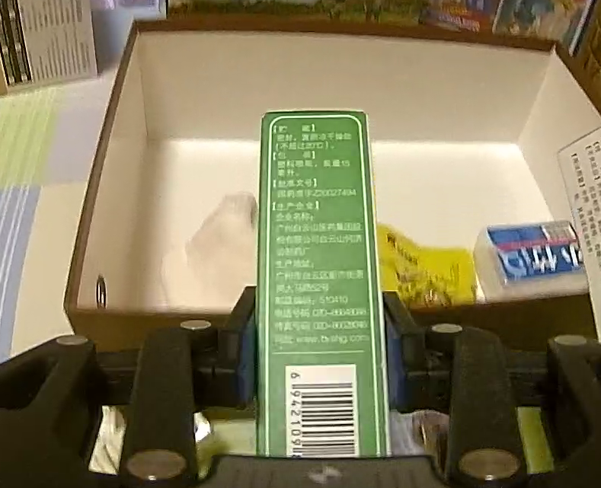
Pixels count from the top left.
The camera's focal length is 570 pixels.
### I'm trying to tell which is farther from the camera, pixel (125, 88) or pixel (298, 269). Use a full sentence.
Between pixel (125, 88) and pixel (298, 269), the one lying at greater depth is pixel (125, 88).

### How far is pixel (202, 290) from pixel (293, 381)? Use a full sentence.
Measured point to point, pixel (202, 290) and pixel (293, 381) are 0.219 m apart.

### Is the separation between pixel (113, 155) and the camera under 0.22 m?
No.

